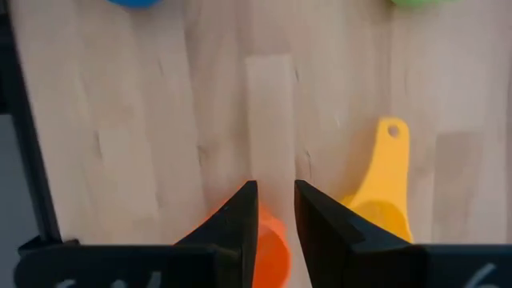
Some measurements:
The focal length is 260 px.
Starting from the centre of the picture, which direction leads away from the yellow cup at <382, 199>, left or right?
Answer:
left
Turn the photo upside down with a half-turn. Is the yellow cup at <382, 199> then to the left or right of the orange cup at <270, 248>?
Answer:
left
